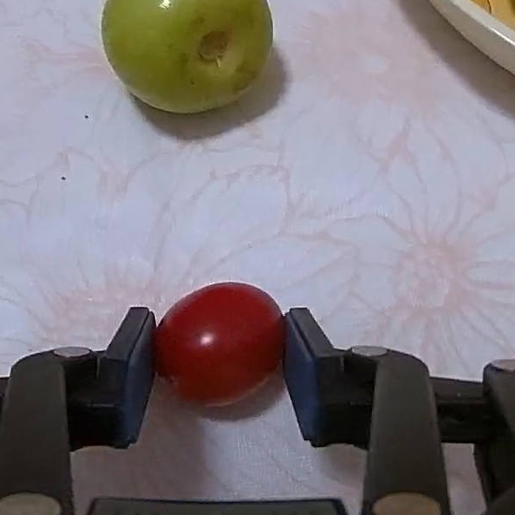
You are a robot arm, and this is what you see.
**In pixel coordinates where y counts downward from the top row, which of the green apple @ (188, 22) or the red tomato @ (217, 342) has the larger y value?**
the red tomato

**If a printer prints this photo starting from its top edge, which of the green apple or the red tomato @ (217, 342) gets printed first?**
the green apple

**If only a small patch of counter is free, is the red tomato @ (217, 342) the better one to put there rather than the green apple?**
yes

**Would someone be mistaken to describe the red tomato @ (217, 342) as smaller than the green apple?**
no

